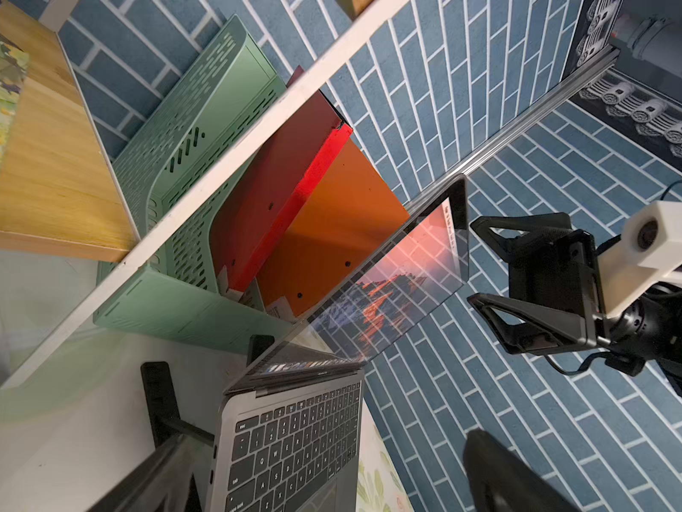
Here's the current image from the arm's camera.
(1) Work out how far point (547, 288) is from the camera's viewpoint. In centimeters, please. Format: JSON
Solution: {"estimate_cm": 26.2}
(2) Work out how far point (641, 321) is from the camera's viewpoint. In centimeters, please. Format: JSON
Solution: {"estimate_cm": 23.6}
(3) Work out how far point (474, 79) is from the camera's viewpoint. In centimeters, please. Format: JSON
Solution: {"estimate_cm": 63.4}
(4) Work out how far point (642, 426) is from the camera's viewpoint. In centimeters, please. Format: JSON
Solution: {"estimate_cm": 54.2}
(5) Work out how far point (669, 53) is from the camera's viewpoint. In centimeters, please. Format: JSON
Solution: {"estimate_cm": 170.6}
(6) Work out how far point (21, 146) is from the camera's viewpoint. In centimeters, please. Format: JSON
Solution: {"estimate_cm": 14.0}
